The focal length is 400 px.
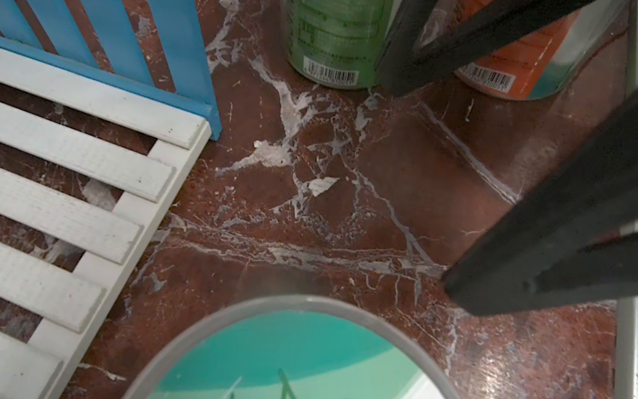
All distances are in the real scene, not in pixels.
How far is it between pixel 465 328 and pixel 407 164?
8.6 cm

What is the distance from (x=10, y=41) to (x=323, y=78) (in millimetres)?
178

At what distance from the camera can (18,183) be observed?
0.604ft

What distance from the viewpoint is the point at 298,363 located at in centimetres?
8.6

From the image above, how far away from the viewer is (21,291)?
6.21 inches

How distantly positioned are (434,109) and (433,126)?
0.012m

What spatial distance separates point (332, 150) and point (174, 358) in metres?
0.160

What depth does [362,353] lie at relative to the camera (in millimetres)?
88

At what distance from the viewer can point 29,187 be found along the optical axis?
0.183 meters

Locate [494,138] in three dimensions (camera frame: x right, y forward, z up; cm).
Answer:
(9.8, 23.9, 3.1)

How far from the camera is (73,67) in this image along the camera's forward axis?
0.221 m

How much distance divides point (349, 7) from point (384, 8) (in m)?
0.017

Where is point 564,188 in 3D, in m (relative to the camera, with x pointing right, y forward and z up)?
(0.042, 0.074, 0.001)

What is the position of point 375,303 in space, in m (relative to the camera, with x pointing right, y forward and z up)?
(0.026, 0.185, -0.045)

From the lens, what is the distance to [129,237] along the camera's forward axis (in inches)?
6.82

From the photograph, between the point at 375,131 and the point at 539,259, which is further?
the point at 375,131

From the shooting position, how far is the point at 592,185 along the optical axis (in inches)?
2.74

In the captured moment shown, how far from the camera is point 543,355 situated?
17.8 cm

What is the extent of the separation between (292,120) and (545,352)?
0.549 ft

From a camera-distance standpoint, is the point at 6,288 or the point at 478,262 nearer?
the point at 478,262

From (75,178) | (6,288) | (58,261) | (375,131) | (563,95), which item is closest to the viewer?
(6,288)

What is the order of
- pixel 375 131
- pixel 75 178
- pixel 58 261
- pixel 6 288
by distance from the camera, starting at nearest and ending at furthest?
pixel 6 288
pixel 58 261
pixel 75 178
pixel 375 131

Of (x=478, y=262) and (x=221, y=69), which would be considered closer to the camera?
(x=478, y=262)
